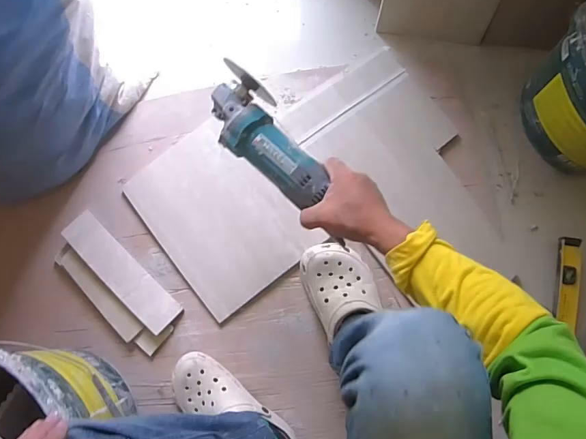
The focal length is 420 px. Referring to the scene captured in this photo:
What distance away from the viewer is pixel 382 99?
82.2 centimetres

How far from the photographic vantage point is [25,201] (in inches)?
31.24

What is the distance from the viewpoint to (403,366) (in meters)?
0.28

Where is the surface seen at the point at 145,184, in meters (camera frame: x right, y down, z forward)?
(-0.287, -0.071, 0.793)

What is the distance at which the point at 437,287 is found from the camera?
0.42 m

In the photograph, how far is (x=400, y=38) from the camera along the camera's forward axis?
86.5cm

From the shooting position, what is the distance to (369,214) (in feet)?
1.62

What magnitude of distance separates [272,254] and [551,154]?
0.64 metres

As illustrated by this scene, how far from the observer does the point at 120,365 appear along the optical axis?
2.392ft

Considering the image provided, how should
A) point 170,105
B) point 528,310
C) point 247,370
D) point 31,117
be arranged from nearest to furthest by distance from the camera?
point 528,310
point 31,117
point 247,370
point 170,105

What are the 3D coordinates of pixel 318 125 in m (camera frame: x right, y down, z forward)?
(0.050, -0.182, 0.802)

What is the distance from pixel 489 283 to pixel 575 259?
550 mm

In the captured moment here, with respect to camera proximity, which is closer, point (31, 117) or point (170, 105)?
point (31, 117)

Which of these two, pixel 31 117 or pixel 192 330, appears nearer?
pixel 31 117

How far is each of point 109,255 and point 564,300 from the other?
93.4cm

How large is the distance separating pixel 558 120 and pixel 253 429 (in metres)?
0.78

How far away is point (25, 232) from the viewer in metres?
0.78

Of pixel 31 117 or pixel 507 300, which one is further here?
pixel 31 117

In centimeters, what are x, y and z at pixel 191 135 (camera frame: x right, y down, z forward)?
(-20.0, -16.8, 81.3)

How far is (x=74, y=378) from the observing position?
545 millimetres

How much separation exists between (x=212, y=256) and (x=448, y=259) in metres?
0.46

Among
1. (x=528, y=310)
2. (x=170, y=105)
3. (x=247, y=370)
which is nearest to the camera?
(x=528, y=310)

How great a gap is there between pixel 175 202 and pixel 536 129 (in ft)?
2.51
